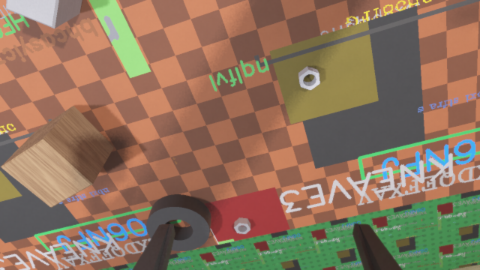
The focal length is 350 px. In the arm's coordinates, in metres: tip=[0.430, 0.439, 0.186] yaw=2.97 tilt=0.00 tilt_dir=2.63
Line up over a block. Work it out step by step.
Block: at (60, 157)
Where the gripper would land: (254, 45)
Gap right in the image ≈ -0.154 m
Gap up in the image ≈ -0.070 m
Image right, in the arm's axes = (cos(yaw), sin(yaw)) = (cos(2.97), sin(2.97)) = (-0.985, 0.171)
Image up, in the arm's axes = (-sin(yaw), cos(yaw)) = (-0.171, -0.985)
Move = gap right · image right + gap up · image up = -0.154 · (-0.985, 0.171) + (-0.070) · (-0.171, -0.985) = (0.164, 0.043) m
Target = tip + move = (0.430, 0.439) + (0.164, 0.043) = (0.594, 0.482) m
Distance to move = √(0.164² + 0.043²) = 0.170 m
Already lined up (within 0.02 m)? 0.170 ≥ 0.02, so no
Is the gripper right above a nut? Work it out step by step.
Nut: at (313, 82)
Where the gripper would land: (254, 45)
Gap right in the image ≈ 0.050 m
Gap up in the image ≈ -0.032 m
Image right, in the arm's axes = (cos(yaw), sin(yaw)) = (cos(2.97), sin(2.97)) = (-0.985, 0.171)
Image up, in the arm's axes = (-sin(yaw), cos(yaw)) = (-0.171, -0.985)
Move = gap right · image right + gap up · image up = 0.050 · (-0.985, 0.171) + (-0.032) · (-0.171, -0.985) = (-0.044, 0.040) m
Target = tip + move = (0.430, 0.439) + (-0.044, 0.040) = (0.386, 0.479) m
Distance to move = √((-0.044)² + 0.040²) = 0.059 m
Lined up (within 0.02 m)? 0.059 ≥ 0.02, so no
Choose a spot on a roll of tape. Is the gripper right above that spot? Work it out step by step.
Roll of tape: at (185, 212)
Where the gripper would land: (254, 45)
Gap right in the image ≈ -0.070 m
Gap up in the image ≈ -0.168 m
Image right, in the arm's axes = (cos(yaw), sin(yaw)) = (cos(2.97), sin(2.97)) = (-0.985, 0.171)
Image up, in the arm's axes = (-sin(yaw), cos(yaw)) = (-0.171, -0.985)
Move = gap right · image right + gap up · image up = -0.070 · (-0.985, 0.171) + (-0.168) · (-0.171, -0.985) = (0.098, 0.154) m
Target = tip + move = (0.430, 0.439) + (0.098, 0.154) = (0.528, 0.593) m
Distance to move = √(0.098² + 0.154²) = 0.183 m
Lined up (within 0.02 m)? 0.183 ≥ 0.02, so no
